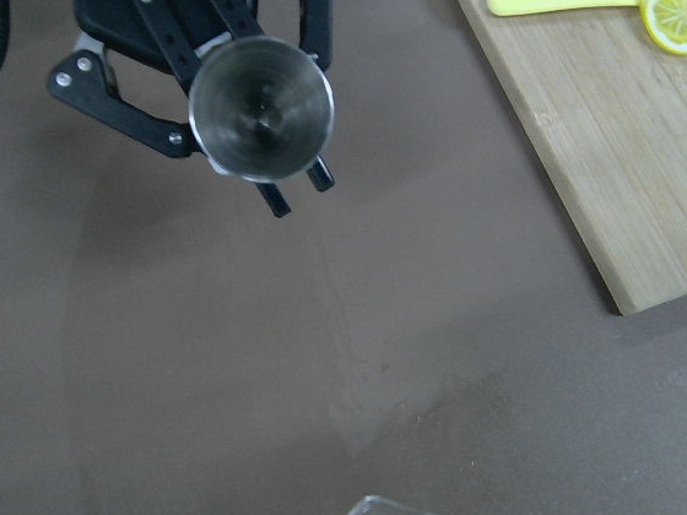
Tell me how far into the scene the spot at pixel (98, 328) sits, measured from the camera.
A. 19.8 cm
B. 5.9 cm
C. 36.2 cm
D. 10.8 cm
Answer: C. 36.2 cm
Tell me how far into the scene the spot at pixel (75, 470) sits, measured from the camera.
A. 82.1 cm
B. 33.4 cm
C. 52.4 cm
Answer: B. 33.4 cm
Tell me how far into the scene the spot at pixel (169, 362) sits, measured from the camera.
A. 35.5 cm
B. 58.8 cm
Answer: A. 35.5 cm
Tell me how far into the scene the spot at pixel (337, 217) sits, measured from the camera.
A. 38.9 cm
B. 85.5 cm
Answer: A. 38.9 cm
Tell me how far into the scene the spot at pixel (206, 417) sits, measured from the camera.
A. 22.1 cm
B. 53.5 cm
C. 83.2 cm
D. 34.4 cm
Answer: D. 34.4 cm
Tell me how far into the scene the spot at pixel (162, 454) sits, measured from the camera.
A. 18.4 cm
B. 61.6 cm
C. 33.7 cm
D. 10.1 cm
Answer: C. 33.7 cm
